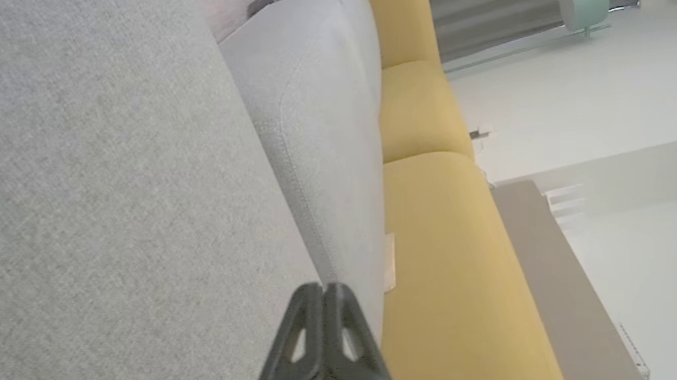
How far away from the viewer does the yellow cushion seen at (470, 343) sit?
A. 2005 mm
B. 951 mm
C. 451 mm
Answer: B
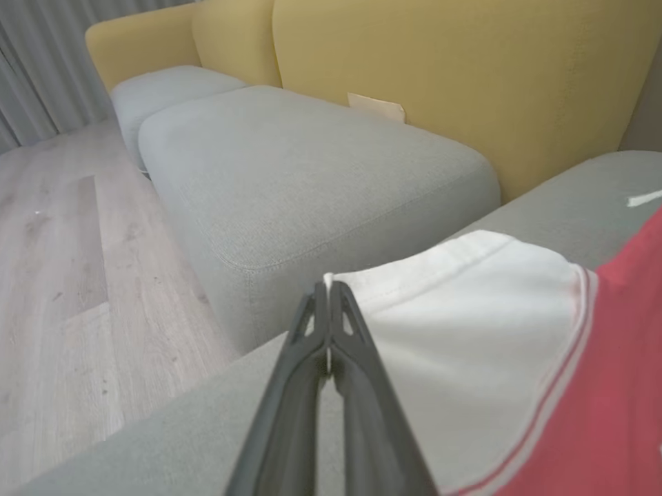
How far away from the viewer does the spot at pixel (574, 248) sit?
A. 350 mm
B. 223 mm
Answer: A
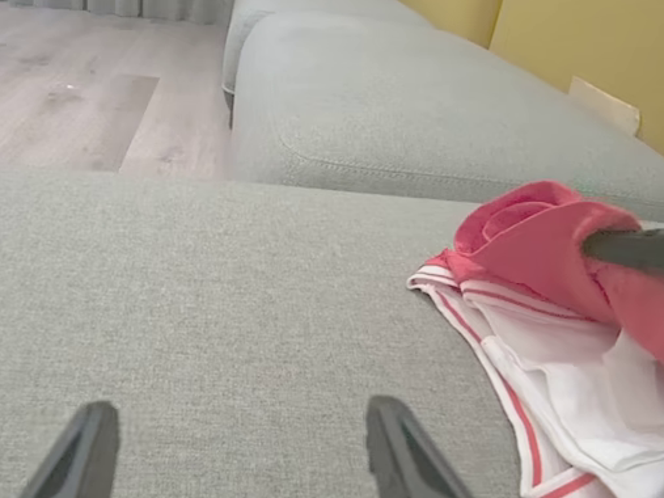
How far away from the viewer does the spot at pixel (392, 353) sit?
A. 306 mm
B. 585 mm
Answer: A
